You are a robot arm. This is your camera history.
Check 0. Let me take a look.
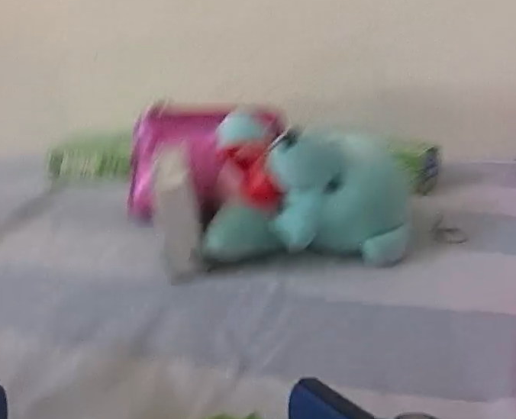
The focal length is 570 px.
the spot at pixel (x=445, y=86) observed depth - 45.0 centimetres
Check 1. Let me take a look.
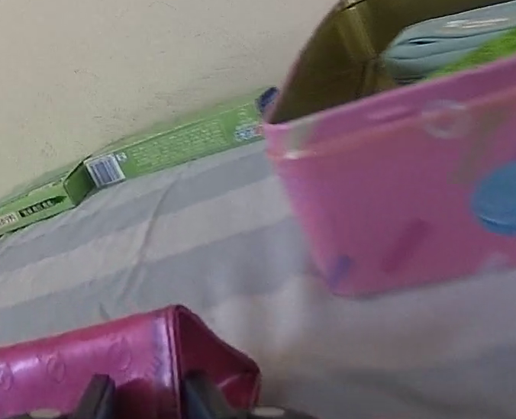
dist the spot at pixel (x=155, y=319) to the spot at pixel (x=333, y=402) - 6.5 centimetres
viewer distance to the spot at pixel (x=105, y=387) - 12.2 centimetres
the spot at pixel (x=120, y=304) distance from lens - 29.1 centimetres
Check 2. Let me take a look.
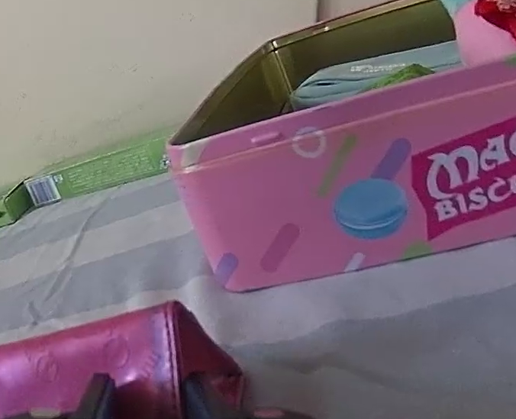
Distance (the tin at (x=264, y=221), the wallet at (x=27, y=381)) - 11.6 centimetres
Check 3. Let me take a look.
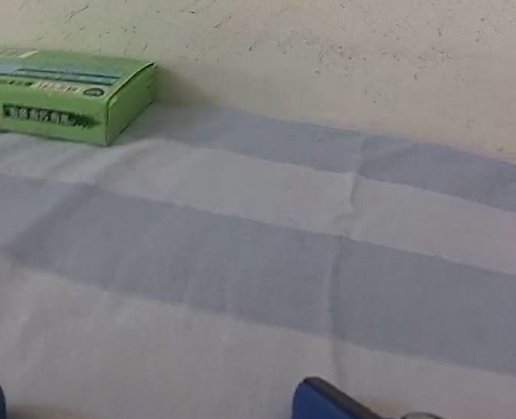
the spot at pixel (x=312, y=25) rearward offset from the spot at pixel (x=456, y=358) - 12.3 centimetres
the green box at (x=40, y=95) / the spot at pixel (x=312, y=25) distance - 13.6 centimetres
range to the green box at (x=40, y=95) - 23.8 centimetres
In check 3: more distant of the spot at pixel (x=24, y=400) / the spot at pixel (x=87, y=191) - the spot at pixel (x=87, y=191)
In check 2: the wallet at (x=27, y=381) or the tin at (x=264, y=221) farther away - the tin
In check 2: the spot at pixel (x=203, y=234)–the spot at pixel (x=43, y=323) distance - 11.8 centimetres
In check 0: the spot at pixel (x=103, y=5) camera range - 49.9 centimetres
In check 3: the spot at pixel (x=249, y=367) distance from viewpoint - 14.8 centimetres
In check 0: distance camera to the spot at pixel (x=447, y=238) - 31.9 centimetres
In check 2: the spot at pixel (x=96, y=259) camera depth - 34.8 centimetres
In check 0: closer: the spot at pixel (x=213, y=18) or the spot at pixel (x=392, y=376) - the spot at pixel (x=392, y=376)
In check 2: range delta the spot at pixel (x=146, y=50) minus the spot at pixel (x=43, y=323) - 23.9 centimetres
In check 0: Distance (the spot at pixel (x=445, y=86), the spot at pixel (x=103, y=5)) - 31.0 centimetres
